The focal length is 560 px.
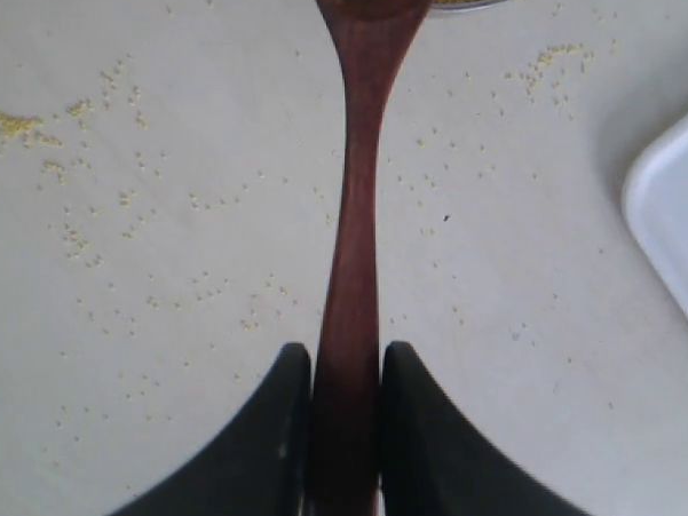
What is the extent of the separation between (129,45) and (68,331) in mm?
136

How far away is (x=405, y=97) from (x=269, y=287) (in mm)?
112

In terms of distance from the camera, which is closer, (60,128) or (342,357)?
(342,357)

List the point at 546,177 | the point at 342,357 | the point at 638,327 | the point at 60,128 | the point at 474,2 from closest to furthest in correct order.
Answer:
the point at 342,357
the point at 474,2
the point at 60,128
the point at 546,177
the point at 638,327

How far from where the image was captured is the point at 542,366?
307 mm

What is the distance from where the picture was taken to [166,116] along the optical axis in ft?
0.83

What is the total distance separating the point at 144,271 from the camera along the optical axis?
27.0cm

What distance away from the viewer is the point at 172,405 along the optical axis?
0.29 m

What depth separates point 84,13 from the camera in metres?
0.24

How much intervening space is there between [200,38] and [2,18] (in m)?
0.08

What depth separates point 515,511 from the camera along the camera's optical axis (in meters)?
0.07

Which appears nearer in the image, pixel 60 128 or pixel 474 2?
pixel 474 2

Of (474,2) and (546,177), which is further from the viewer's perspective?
(546,177)

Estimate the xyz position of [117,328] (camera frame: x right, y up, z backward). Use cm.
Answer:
(-10.9, -3.4, -27.6)

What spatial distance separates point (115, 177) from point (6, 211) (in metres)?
0.05

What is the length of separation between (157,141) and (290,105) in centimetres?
6.2

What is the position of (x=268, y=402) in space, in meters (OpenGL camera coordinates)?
(-0.012, -0.023, -0.092)

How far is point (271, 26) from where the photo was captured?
9.73 inches

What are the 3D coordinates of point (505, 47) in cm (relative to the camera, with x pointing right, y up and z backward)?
(7.5, 9.8, -26.0)

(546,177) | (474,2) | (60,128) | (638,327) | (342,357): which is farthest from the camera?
(638,327)

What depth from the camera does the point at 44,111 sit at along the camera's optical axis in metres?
0.25

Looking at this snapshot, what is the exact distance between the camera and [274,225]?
0.889ft

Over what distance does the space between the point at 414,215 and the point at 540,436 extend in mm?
146
